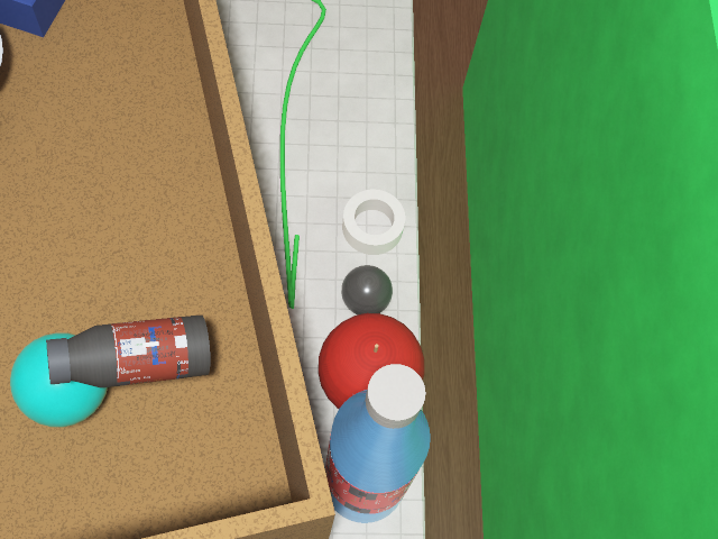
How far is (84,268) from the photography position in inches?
30.03

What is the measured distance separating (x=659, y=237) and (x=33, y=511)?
523 millimetres

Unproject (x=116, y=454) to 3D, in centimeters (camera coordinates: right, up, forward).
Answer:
(-17.6, -13.4, 70.7)

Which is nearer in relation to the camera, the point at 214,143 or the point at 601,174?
the point at 214,143

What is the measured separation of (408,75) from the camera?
33.82 inches

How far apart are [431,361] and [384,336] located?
3.005 ft

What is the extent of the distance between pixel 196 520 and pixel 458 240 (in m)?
1.053

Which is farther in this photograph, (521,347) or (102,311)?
(521,347)

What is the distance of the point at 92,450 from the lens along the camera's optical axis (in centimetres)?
70.7

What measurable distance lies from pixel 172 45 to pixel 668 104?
1.383 ft

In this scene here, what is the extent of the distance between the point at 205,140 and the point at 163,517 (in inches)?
12.17

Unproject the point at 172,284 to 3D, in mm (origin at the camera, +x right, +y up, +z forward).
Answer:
(-146, -12, 762)

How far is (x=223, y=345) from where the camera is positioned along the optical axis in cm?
74.6

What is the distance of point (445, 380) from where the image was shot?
157.9 centimetres

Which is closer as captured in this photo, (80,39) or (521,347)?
(80,39)

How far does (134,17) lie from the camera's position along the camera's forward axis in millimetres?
860

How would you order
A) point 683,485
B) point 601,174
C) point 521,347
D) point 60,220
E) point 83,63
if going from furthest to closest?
point 521,347, point 601,174, point 83,63, point 60,220, point 683,485

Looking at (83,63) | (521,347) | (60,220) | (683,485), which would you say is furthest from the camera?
(521,347)

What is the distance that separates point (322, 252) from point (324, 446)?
0.518 ft

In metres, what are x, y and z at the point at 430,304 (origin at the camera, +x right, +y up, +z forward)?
(0.119, -0.059, 1.629)

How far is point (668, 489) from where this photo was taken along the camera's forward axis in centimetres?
75.7

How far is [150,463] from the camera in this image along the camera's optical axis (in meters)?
0.706

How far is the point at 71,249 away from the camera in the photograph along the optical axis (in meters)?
0.768
